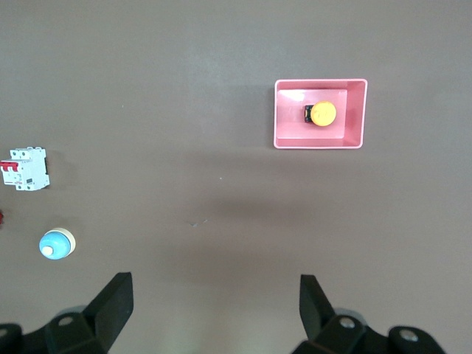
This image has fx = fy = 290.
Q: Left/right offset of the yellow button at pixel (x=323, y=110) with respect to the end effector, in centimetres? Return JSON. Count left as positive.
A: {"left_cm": -14.7}
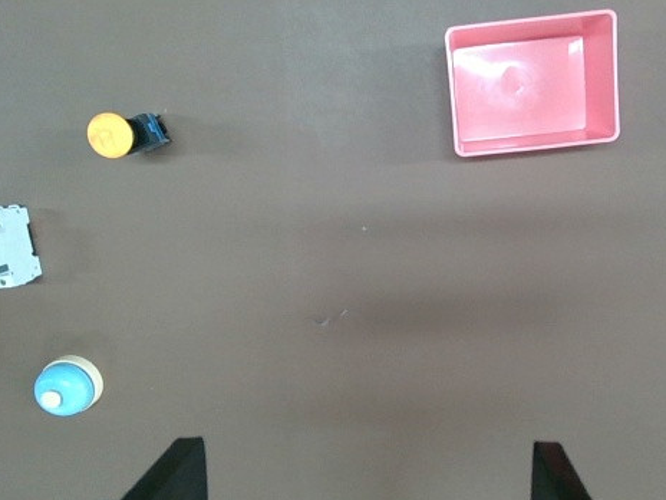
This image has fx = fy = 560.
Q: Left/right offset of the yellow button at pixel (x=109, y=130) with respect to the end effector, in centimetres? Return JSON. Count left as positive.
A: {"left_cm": 24.8}
